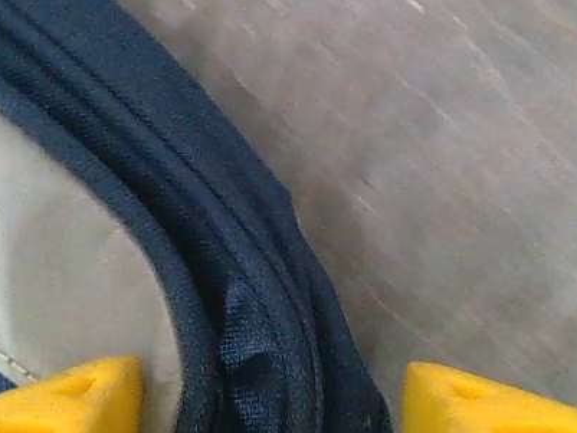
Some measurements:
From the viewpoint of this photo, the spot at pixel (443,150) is 13.0 cm away.
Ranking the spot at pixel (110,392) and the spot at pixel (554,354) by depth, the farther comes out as the spot at pixel (554,354).
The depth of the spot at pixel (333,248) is 13.7 cm.
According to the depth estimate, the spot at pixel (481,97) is 12.8 cm from the camera.
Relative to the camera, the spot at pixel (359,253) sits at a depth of 13.5 cm.
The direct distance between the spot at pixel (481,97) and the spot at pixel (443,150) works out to 1.5 cm.
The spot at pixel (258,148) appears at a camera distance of 14.4 cm.
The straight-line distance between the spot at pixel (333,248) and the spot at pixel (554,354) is 5.3 cm.
